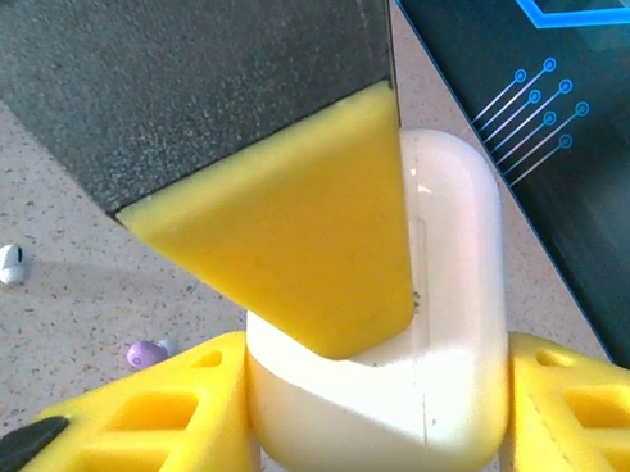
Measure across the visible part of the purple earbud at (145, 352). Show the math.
True size ≈ 2.8 cm
Endpoints: (129, 360), (171, 341)
Size in pixels = √((171 - 129)² + (360 - 341)²) = 46 px
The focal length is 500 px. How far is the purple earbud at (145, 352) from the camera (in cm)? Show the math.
Depth = focal length × true size / size in pixels = 500 × 2.8 / 46 = 30.4 cm
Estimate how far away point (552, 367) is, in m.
0.076
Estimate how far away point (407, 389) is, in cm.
7.1
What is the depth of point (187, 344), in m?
0.322
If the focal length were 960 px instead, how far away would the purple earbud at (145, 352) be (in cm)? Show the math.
Depth = focal length × true size / size in pixels = 960 × 2.8 / 46 = 58.4 cm
